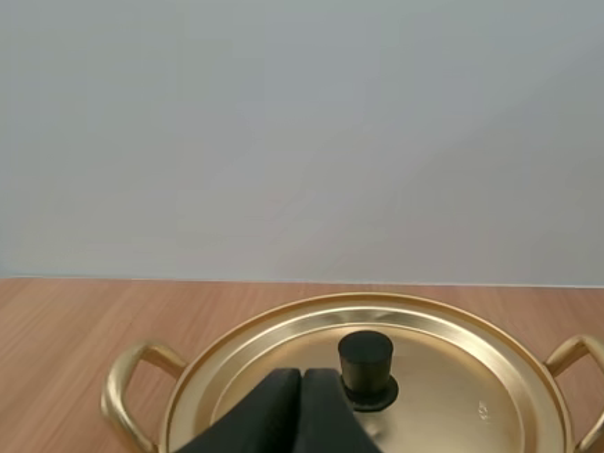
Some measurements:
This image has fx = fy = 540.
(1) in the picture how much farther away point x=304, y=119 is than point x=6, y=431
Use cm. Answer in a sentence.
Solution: The distance from the camera to point x=304, y=119 exceeds that to point x=6, y=431 by 7.0 centimetres.
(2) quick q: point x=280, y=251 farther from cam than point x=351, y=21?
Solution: yes
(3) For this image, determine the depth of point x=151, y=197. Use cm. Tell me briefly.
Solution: The camera depth at point x=151, y=197 is 43.9 centimetres.
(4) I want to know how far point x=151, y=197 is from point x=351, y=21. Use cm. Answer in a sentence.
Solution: Taking depth into account, point x=151, y=197 and point x=351, y=21 are 20.3 centimetres apart.
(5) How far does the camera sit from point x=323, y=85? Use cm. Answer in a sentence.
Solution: From the look of it, point x=323, y=85 is 37.8 centimetres from the camera.
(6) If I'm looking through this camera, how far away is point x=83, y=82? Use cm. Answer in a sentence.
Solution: From the viewpoint of this photo, point x=83, y=82 is 40.2 centimetres away.
